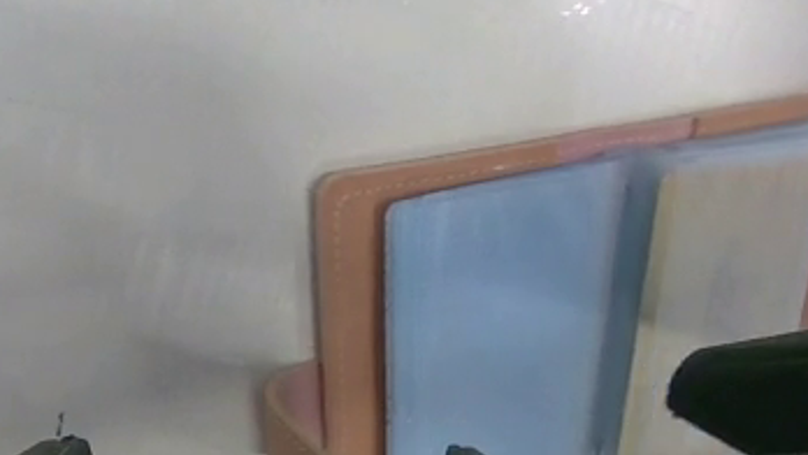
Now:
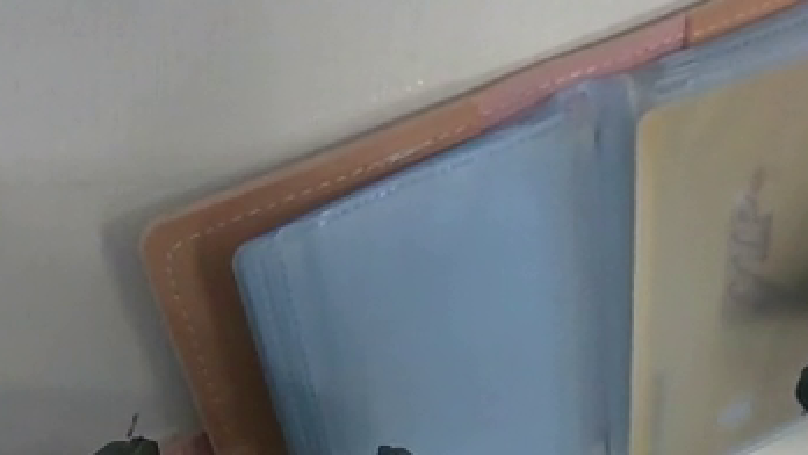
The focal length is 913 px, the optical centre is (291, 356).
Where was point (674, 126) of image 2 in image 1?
[684, 189]
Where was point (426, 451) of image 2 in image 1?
[482, 411]
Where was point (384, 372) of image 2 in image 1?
[466, 334]
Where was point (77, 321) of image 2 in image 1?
[260, 244]
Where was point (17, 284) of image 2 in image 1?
[228, 203]
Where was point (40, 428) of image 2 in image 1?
[209, 327]
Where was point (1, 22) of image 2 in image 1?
[274, 8]
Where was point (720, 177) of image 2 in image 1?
[710, 236]
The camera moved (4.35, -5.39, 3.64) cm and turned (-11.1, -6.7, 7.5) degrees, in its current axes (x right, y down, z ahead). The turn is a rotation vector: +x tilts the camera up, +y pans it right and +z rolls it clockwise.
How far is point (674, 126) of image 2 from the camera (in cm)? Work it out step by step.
In image 1: (684, 189)
Lens distortion: small
Without the rotation = (684, 189) rotated by (11.1, 6.7, -7.5) degrees = (808, -85)
Shift in y = -85 - 126 = -211 px
Pixels from centre = -85 - 356 = -441 px
Depth = (focal length · move down - pixels from centre · move ahead) / shift = (913 · (-5.39) - (-441) · 3.64) / (-211) = (-4921.07 - (-1605.24)) / (-211) = -3315.83 / (-211) = 15.7 cm
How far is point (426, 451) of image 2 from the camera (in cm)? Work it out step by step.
In image 1: (482, 411)
Lens distortion: small
Without the rotation = (482, 411) rotated by (11.1, 6.7, -7.5) degrees = (593, 199)
Shift in y = 199 - 451 = -252 px
Pixels from centre = 199 - 356 = -157 px
Depth = (focal length · move down - pixels from centre · move ahead) / shift = (913 · (-5.39) - (-157) · 3.64) / (-252) = (-4921.07 - (-571.48)) / (-252) = -4349.59 / (-252) = 17.3 cm
